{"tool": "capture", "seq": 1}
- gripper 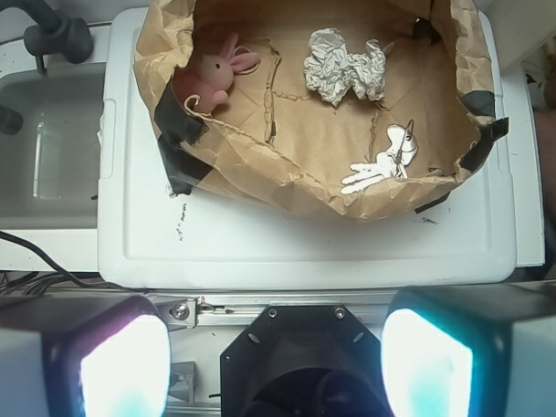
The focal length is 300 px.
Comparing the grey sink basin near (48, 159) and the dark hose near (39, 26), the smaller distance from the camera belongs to the dark hose.
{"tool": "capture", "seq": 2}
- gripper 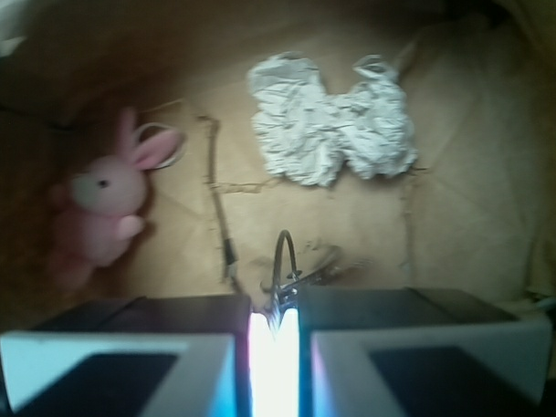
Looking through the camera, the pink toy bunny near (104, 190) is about 6.0 inches away.
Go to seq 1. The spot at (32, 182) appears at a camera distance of 12.1 inches.
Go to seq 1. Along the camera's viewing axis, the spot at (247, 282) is 11.2 inches out.
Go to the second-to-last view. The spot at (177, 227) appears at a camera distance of 11.4 inches.
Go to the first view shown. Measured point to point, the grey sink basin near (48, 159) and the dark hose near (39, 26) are 5.4 inches apart.
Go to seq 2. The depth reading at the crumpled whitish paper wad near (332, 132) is 5.5 inches.
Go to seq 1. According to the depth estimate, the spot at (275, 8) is 11.5 inches from the camera.
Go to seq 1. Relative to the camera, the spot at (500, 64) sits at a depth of 11.9 inches.
